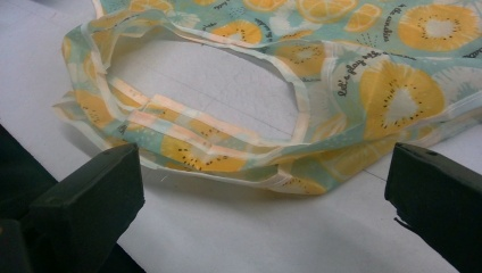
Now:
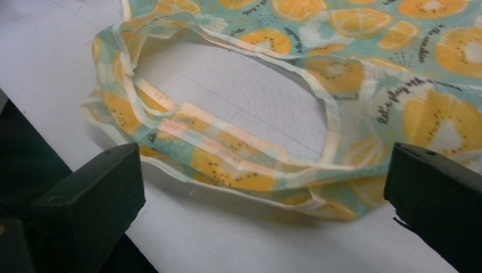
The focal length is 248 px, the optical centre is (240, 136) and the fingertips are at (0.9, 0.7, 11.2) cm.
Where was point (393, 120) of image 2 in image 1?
[351, 91]
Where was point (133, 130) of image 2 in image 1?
[105, 124]
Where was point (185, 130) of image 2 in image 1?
[154, 119]
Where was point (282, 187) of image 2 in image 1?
[250, 166]
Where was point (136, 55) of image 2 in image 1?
[109, 54]
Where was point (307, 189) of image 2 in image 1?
[276, 167]
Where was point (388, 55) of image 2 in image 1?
[354, 37]
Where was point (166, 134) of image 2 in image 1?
[136, 125]
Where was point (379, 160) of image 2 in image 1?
[340, 131]
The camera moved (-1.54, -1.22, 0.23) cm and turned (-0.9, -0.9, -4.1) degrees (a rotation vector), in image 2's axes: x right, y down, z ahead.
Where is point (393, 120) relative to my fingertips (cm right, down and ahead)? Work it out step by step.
Match in image 1: (351, 91)
Lens distortion: small
Without the rotation = (351, 91) rotated by (0.9, 0.9, 4.1) degrees = (359, 95)
Parallax in x = 359 - 393 = -34 px
Pixels from centre = 359 - 240 = 119 px
Depth = (focal length · move right - pixels from centre · move ahead) / parallax = (248 · (-1.54) - 119 · 0.23) / (-34) = (-381.92 - 27.37) / (-34) = -409.29 / (-34) = 12.0 cm
Right of the camera = (x - centre x) · depth / focal length = (393 - 240) · 12.0 / 248 = 7.4 cm
Down from the camera = (y - centre y) · depth / focal length = (120 - 136) · 12.0 / 248 = -0.8 cm
From the fingertips = (right, down, depth) - fingertips = (7.4, -0.8, 12.0) - (0.9, 0.7, 11.2) = (6.5, -1.5, 0.8) cm
Between the fingers? no
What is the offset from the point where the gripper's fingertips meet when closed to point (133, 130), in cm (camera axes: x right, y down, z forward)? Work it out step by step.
Match in image 1: (105, 124)
Lens distortion: small
Without the rotation = (105, 124) rotated by (0.9, 0.9, 4.1) degrees = (111, 111)
Parallax in x = 111 - 133 = -22 px
Pixels from centre = 111 - 240 = -129 px
Depth = (focal length · move right - pixels from centre · move ahead) / parallax = (248 · (-1.54) - (-129) · 0.23) / (-22) = (-381.92 - (-29.67)) / (-22) = -352.25 / (-22) = 16.0 cm
Right of the camera = (x - centre x) · depth / focal length = (133 - 240) · 16.0 / 248 = -6.9 cm
Down from the camera = (y - centre y) · depth / focal length = (130 - 136) · 16.0 / 248 = -0.4 cm
From the fingertips = (right, down, depth) - fingertips = (-6.9, -0.4, 16.0) - (0.9, 0.7, 11.2) = (-7.8, -1.1, 4.8) cm
Between the fingers? no
